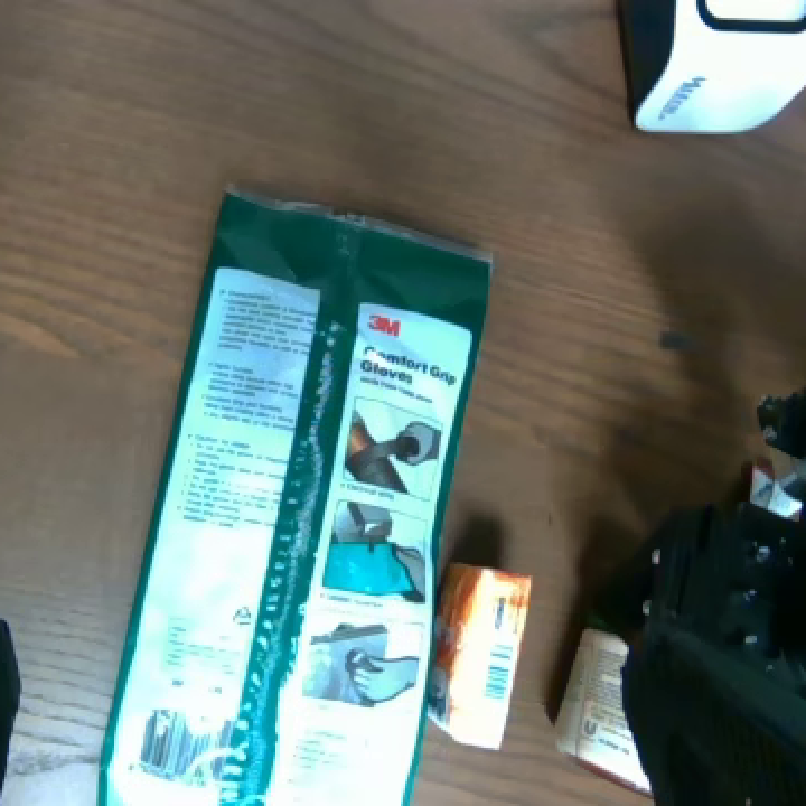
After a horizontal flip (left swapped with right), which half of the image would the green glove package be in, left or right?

Right.

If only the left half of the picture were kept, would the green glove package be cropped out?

No.

